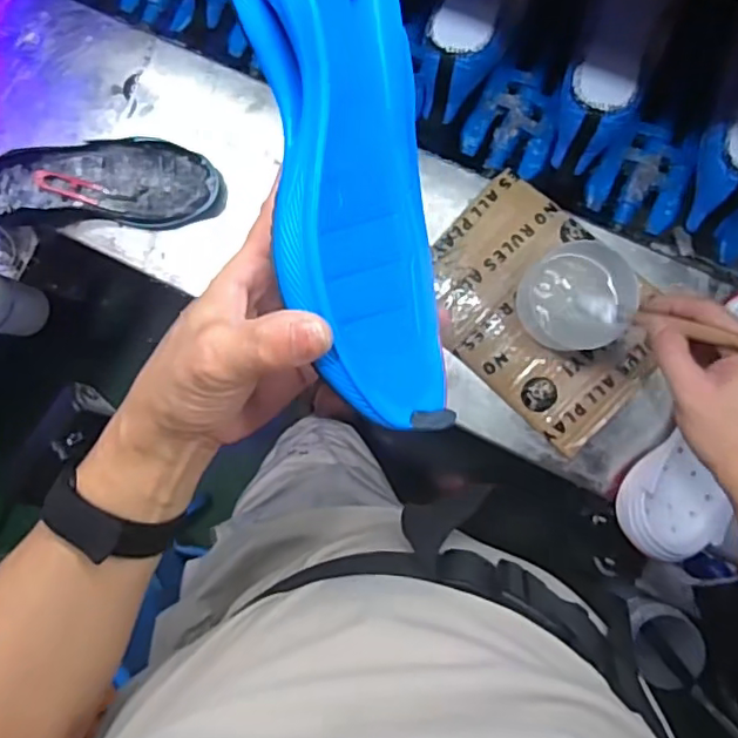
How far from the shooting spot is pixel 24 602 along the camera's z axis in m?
0.350

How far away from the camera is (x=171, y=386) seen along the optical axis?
308 millimetres

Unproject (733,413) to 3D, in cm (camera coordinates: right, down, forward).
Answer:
(22.5, 2.6, 43.7)

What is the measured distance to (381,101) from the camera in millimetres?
323

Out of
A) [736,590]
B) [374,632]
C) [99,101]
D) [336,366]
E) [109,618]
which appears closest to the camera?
[336,366]

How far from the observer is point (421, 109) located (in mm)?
691

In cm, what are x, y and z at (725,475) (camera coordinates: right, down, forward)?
(22.4, 6.5, 44.8)

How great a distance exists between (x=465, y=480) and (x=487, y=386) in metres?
0.823

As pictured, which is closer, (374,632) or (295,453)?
(374,632)

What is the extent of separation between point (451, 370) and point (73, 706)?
430 mm

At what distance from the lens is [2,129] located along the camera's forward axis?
2.316 feet

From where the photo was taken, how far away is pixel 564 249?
24.85 inches

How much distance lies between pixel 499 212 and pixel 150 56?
0.417m

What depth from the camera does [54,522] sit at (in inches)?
13.60

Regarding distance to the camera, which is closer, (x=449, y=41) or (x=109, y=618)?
(x=109, y=618)

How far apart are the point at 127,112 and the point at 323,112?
20.51 inches

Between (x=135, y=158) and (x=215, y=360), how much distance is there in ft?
1.571

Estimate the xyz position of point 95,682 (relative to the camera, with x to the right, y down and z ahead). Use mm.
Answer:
(-148, 168, 371)

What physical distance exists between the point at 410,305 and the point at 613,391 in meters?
0.387

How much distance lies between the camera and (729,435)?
0.440m

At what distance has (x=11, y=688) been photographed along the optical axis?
0.345m

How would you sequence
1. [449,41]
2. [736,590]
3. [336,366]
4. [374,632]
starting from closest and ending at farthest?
1. [336,366]
2. [374,632]
3. [736,590]
4. [449,41]
